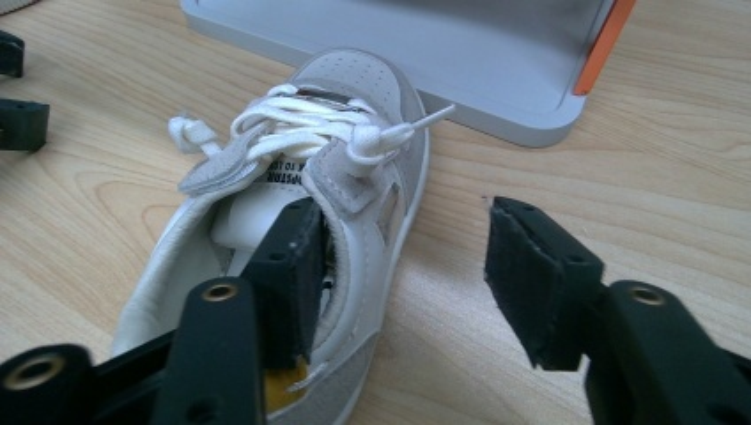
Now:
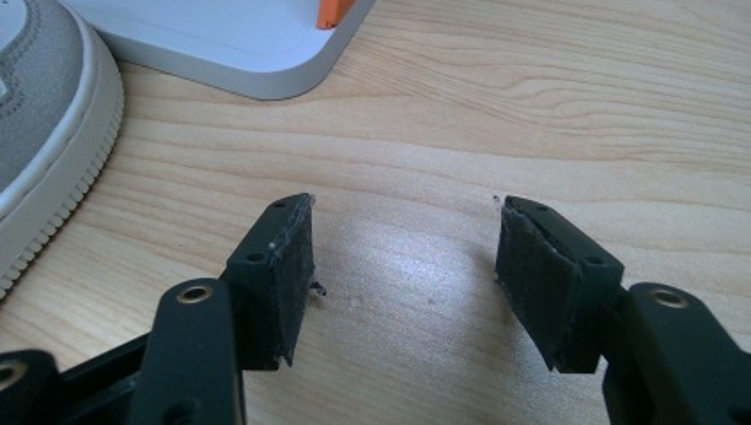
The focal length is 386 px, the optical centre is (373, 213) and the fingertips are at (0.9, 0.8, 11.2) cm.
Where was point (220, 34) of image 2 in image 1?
[493, 93]
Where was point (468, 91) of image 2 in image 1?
[691, 151]
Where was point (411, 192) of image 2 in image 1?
[660, 232]
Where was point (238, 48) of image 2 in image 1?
[512, 106]
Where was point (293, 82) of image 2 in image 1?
[556, 136]
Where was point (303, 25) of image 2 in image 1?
[556, 90]
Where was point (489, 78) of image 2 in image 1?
[707, 142]
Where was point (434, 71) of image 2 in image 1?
[658, 132]
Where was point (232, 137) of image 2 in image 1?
[509, 175]
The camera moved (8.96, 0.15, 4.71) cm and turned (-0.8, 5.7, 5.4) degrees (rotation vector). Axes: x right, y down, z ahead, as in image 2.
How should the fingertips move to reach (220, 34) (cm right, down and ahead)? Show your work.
Same point in image 1: (493, 93)
Lens distortion: small
Without the rotation = (493, 93) rotated by (0.8, -5.7, -5.4) degrees = (441, 81)
Parallax in x = 441 − 220 = 221 px
Pixels from centre = 441 − 373 = 68 px
Depth = (focal length × move right − pixels from centre × move ahead) ÷ parallax = (386 × 8.96 − 68 × 4.71) ÷ 221 = (3458.56 − 320.28) ÷ 221 = 3138.28 ÷ 221 = 14.2 cm
Right of the camera = (x − centre x) × depth ÷ focal length = (220 − 373) × 14.2 ÷ 386 = -5.6 cm
Down from the camera = (y − centre y) × depth ÷ focal length = (34 − 213) × 14.2 ÷ 386 = -6.6 cm
Offset = (right, down, depth) − fingertips = (-5.6, -6.6, 14.2) − (0.9, 0.8, 11.2) = (-6.5, -7.4, 3.0) cm
Would closing now pinch that exact spot? no
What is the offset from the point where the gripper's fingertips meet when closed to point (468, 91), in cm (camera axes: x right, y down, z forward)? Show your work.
Same point in image 1: (691, 151)
Lens distortion: small
Without the rotation = (691, 151) rotated by (0.8, -5.7, -5.4) degrees = (625, 124)
Parallax in x = 625 − 468 = 157 px
Pixels from centre = 625 − 373 = 252 px
Depth = (focal length × move right − pixels from centre × move ahead) ÷ parallax = (386 × 8.96 − 252 × 4.71) ÷ 157 = (3458.56 − 1186.92) ÷ 157 = 2271.64 ÷ 157 = 14.5 cm
Right of the camera = (x − centre x) × depth ÷ focal length = (468 − 373) × 14.5 ÷ 386 = 3.6 cm
Down from the camera = (y − centre y) × depth ÷ focal length = (91 − 213) × 14.5 ÷ 386 = -4.6 cm
Offset = (right, down, depth) − fingertips = (3.6, -4.6, 14.5) − (0.9, 0.8, 11.2) = (2.7, -5.4, 3.3) cm
Would closing now pinch that exact spot? no
